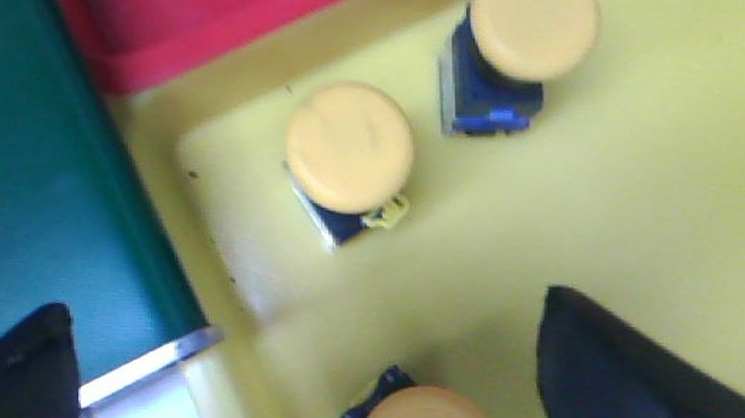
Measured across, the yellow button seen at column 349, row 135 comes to thirty-six millimetres.
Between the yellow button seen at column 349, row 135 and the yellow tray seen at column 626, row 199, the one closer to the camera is the yellow button.
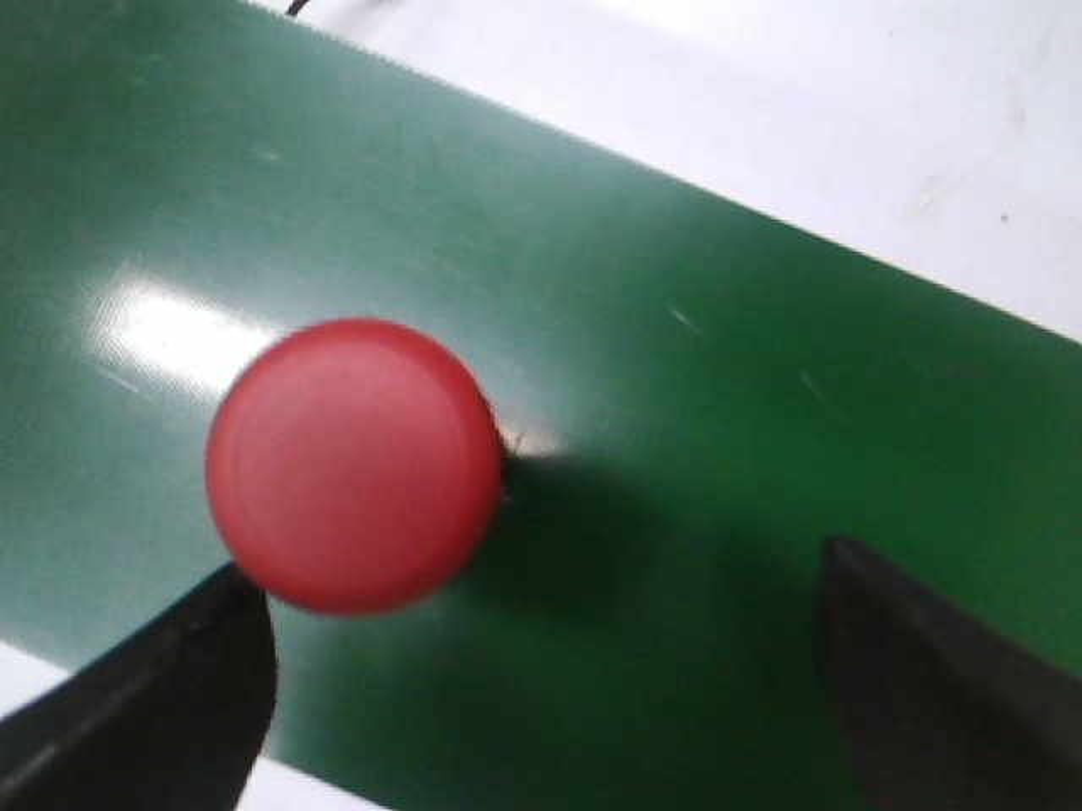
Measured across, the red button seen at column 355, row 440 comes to twenty-nine millimetres.
